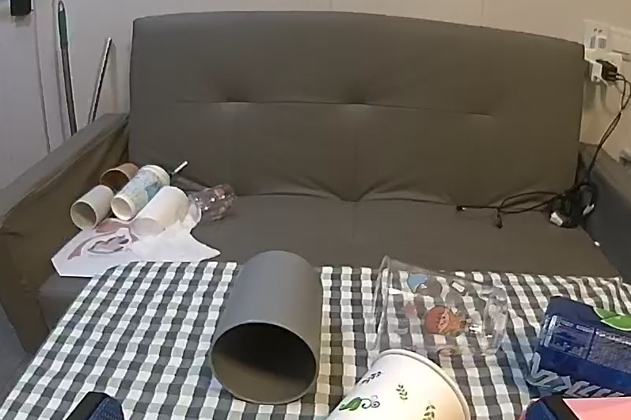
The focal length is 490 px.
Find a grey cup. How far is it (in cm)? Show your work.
Location: (263, 355)
Opposite edges: (260, 402), (271, 251)
Span in the image = √((271 − 260)² + (402 − 251)²) = 151 px
Actual span ≈ 11.1 cm
Depth = focal length × actual span ÷ span in the image = 490 × 11.1 ÷ 151 = 36.0 cm
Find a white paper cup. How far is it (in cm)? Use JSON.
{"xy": [404, 412], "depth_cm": 23.8}
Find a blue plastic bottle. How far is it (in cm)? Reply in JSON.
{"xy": [588, 352], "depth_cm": 29.2}
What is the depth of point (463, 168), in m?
1.13
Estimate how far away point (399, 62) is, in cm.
106.9
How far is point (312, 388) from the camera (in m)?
0.33
